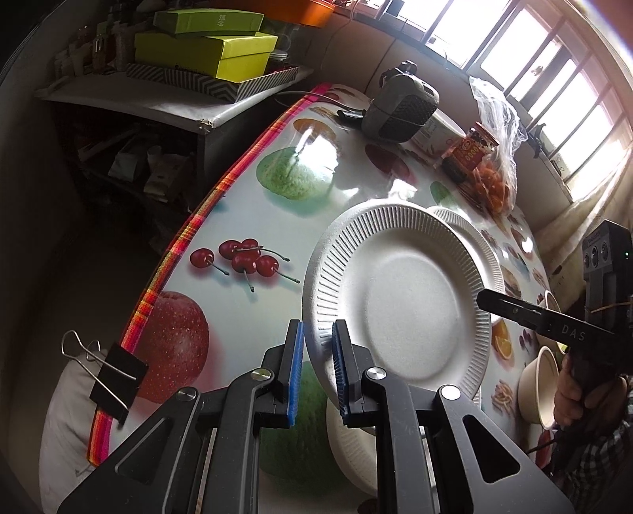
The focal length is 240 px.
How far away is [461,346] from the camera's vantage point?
0.529ft

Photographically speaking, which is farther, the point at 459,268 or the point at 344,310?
the point at 459,268

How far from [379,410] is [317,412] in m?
0.10

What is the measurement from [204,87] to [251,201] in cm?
26.7

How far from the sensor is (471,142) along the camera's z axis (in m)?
0.35

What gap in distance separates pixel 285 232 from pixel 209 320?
0.325 feet

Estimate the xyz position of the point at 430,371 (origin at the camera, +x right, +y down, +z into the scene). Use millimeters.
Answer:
(82, 75, 146)

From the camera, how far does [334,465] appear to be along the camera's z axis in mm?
130

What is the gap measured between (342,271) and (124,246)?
954 mm

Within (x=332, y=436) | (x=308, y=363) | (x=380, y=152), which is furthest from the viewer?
(x=380, y=152)

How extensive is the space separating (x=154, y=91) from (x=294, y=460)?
0.52m

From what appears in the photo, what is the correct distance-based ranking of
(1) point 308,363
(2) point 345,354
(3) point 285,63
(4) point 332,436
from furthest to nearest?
(3) point 285,63 → (1) point 308,363 → (4) point 332,436 → (2) point 345,354

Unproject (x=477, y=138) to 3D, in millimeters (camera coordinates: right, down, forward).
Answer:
(312, -243, 341)

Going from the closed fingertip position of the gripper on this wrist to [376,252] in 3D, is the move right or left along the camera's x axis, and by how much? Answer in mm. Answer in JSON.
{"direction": "right", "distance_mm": 42}

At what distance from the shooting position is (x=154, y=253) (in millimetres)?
763

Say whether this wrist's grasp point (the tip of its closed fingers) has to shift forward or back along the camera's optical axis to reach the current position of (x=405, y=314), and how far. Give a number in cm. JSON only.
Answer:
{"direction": "forward", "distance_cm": 2.6}

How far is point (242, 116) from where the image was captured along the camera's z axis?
368mm

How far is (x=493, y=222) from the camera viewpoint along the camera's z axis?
423 mm

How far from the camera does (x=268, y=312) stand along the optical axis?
0.17 m

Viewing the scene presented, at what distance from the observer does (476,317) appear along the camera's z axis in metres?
0.17

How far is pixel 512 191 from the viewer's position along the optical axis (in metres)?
0.41

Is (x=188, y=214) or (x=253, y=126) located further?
(x=188, y=214)

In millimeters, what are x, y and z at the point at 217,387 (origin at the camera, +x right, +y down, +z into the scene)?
(-63, 80, 135)

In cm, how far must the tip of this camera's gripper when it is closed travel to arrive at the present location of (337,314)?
1.5

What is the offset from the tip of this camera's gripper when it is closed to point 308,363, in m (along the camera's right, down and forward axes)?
(-0.004, 0.036, 0.034)

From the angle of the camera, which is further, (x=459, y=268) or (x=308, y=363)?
(x=459, y=268)

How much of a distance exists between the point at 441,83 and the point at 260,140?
0.58 meters
